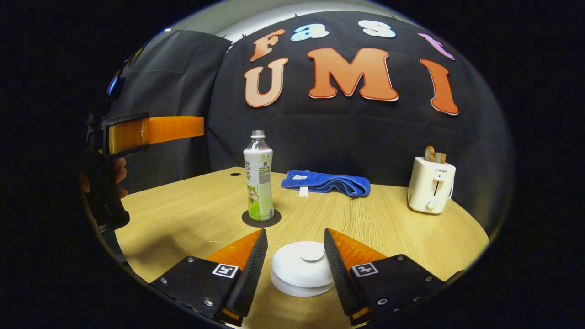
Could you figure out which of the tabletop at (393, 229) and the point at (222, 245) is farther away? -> The tabletop at (393, 229) sits farther back.
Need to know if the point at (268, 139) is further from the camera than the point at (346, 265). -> yes
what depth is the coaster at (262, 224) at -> I'd estimate 297 mm.
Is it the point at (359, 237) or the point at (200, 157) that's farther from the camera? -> The more distant is the point at (200, 157).
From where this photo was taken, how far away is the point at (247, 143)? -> Close to 779 mm.
